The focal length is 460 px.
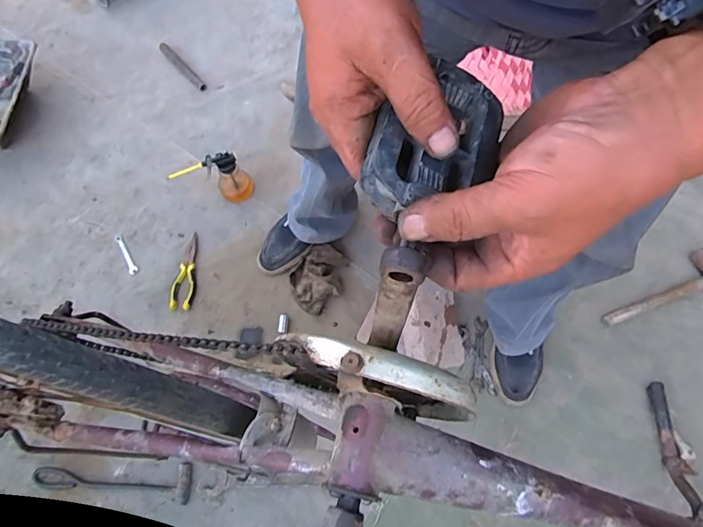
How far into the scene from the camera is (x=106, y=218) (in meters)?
1.100

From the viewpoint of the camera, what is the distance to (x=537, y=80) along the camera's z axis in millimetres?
511

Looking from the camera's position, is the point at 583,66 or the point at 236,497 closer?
the point at 583,66

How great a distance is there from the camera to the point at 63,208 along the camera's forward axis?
114.6cm

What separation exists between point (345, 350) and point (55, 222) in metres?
1.115

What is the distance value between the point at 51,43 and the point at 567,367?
5.322 feet

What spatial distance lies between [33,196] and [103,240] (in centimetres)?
25.4

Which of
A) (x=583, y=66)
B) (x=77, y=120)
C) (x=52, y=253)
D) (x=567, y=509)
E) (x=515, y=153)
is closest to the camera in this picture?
(x=515, y=153)

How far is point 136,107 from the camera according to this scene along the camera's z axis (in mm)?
1272

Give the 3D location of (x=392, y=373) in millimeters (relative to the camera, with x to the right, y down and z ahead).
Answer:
(26, 71, 293)

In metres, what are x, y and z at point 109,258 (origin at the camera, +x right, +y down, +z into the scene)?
(-0.563, -0.012, 1.063)

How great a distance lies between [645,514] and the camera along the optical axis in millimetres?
391

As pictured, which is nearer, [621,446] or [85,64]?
[621,446]

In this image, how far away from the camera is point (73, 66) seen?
1306 millimetres

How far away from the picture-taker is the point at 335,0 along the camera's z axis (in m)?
0.226

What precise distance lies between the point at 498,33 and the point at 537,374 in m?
0.707

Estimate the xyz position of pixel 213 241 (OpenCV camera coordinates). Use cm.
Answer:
(-33.0, -5.3, 109.4)

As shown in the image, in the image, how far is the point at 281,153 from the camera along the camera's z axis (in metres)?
1.189

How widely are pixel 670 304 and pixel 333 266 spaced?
744 mm

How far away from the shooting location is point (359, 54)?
22.4cm

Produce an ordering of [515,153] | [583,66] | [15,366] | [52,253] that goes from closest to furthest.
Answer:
[515,153] → [15,366] → [583,66] → [52,253]

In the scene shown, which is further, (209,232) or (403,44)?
(209,232)

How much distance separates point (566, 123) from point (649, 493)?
3.088 ft
